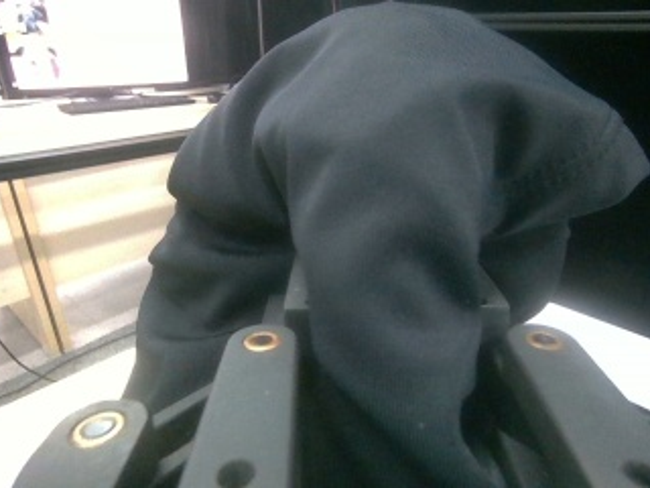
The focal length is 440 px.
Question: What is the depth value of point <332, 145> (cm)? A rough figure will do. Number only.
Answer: 8

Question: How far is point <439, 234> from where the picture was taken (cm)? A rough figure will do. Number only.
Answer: 7

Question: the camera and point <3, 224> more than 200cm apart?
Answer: Nope

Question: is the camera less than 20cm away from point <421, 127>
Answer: Yep

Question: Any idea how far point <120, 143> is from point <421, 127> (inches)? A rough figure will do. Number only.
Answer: 43

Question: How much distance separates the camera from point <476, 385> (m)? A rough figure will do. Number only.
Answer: 0.08

